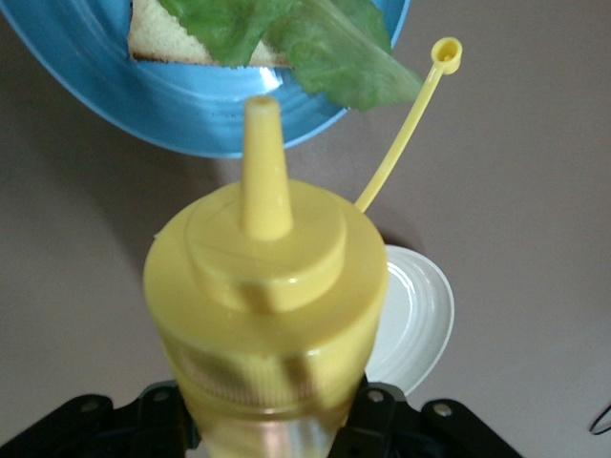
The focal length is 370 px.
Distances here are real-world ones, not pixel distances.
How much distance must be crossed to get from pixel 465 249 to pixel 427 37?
0.614ft

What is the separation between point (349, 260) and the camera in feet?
0.277

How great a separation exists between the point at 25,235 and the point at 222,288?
21.5cm

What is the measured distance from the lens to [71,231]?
0.749 feet

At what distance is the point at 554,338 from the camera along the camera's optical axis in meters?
0.456

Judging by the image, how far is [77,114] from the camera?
203mm

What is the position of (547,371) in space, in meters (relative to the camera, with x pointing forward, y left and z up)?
(0.485, -0.318, -0.187)

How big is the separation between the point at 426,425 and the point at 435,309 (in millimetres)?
249

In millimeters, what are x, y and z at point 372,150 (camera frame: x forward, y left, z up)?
(268, -47, 58)

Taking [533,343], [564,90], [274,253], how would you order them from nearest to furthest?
[274,253]
[564,90]
[533,343]

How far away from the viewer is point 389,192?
28.8cm

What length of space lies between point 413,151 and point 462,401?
0.340 metres

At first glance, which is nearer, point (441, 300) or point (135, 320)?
point (135, 320)

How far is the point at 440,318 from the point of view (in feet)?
1.111

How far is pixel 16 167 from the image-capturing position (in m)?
0.205

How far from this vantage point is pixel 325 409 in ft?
0.297

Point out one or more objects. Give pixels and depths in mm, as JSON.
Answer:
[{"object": "bottle", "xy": [266, 305], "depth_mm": 73}, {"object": "blue plate", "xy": [190, 106], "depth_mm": 207}]
